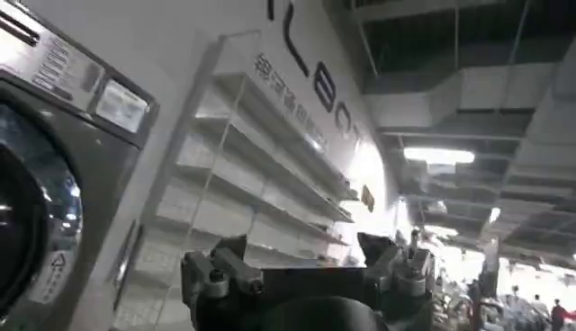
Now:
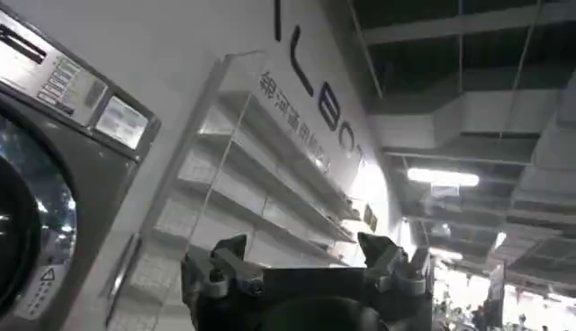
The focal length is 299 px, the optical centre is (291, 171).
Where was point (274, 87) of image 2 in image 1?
[268, 69]
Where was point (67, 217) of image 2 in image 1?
[72, 204]
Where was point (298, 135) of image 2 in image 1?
[295, 117]
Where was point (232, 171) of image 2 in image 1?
[230, 155]
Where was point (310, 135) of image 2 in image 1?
[306, 117]
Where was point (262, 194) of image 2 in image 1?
[261, 177]
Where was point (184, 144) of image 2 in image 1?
[180, 128]
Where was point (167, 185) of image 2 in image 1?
[167, 170]
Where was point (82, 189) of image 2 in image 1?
[85, 176]
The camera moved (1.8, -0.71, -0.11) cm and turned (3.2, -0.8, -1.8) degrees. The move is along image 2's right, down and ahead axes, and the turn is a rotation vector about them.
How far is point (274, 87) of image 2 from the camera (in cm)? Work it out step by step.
Same point in image 1: (268, 69)
Lens distortion: small
With the camera's turn undone = (268, 69) rotated by (-3.2, 0.8, 1.8) degrees = (275, 87)
Parallax in x = 275 - 274 = 1 px, too small to triangulate
Depth by eye ≈ 270.0 cm
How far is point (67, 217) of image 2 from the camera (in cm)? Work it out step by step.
Same point in image 1: (72, 204)
Lens distortion: small
With the camera's turn undone = (72, 204) rotated by (-3.2, 0.8, 1.8) degrees = (76, 214)
Parallax in x = 76 - 67 = 9 px, too small to triangulate
Depth by eye ≈ 57.0 cm
